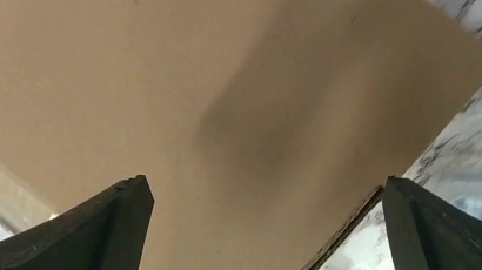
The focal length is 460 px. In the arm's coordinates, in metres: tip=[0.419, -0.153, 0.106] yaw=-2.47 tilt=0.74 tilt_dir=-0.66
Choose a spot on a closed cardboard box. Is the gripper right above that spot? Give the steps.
Closed cardboard box: pixel (174, 22)
Spot straight below the gripper: (281, 173)
Error right in the picture ≈ -0.038 m
Error up in the picture ≈ 0.056 m
Picture right, in the arm's axes = (cos(yaw), sin(yaw)) = (cos(-2.47), sin(-2.47)) = (-0.783, -0.622)
Picture up, in the arm's axes = (-sin(yaw), cos(yaw)) = (0.622, -0.783)
Move = error right * picture right + error up * picture up = -0.038 * (-0.783, -0.622) + 0.056 * (0.622, -0.783) = (0.065, -0.020) m
New position = tip + move = (0.419, -0.153) + (0.065, -0.020) = (0.484, -0.173) m
Distance to move = sqrt(0.065^2 + (-0.020)^2) = 0.068 m
Lined up (within 0.02 m)? 0.068 >= 0.02, so no
